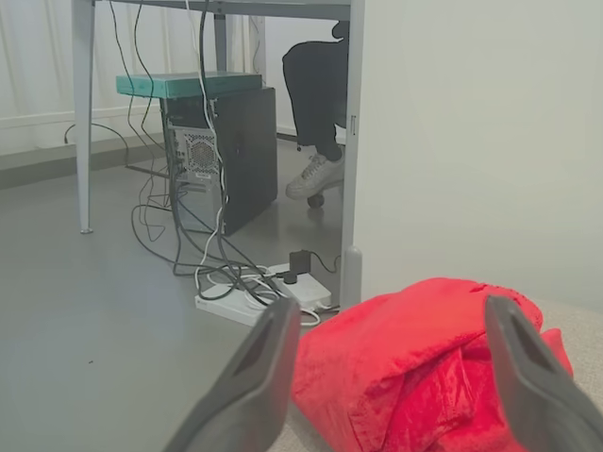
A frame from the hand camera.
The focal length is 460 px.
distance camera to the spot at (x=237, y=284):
130cm.
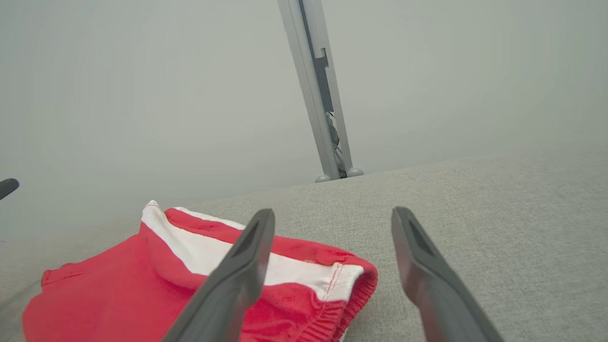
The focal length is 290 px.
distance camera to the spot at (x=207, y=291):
7cm.
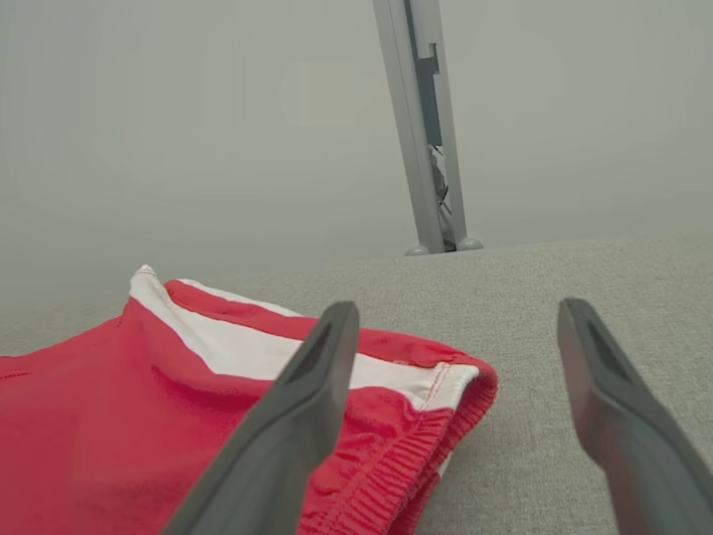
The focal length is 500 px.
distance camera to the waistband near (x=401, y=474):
15cm.
